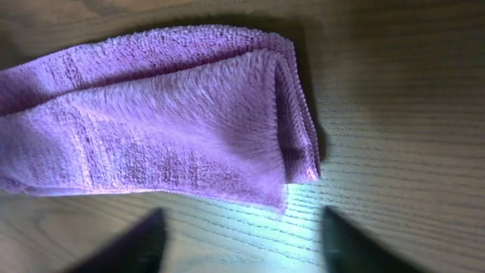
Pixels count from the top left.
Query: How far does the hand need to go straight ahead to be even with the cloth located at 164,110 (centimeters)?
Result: Along the gripper's pointing direction, the cloth located at 164,110 lies ahead of the fingertips by 6.5 cm.
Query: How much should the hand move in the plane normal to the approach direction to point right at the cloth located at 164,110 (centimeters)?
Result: The sideways and vertical offset from the gripper's axis to the cloth located at 164,110 is 4.5 cm to the left and 2.5 cm up.
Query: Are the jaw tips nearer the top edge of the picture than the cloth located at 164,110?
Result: No.
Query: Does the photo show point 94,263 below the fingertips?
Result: Yes.
